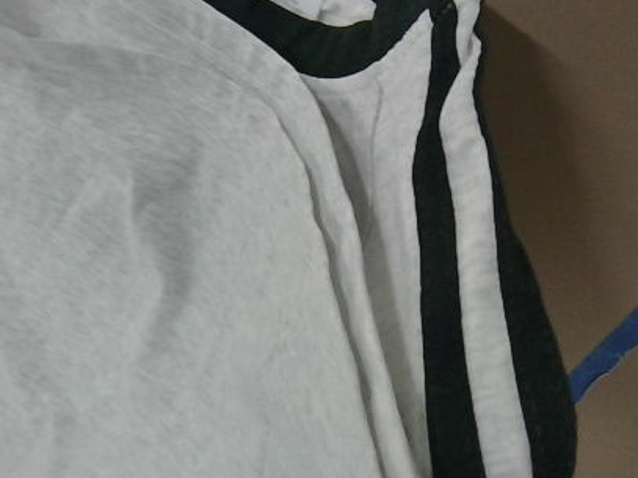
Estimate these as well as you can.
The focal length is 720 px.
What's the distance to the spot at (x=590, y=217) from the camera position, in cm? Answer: 26.1 cm
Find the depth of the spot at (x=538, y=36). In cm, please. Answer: 25.4 cm
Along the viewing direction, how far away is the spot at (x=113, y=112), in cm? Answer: 28.4 cm
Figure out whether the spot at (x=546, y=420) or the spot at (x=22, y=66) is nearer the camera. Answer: The spot at (x=546, y=420)
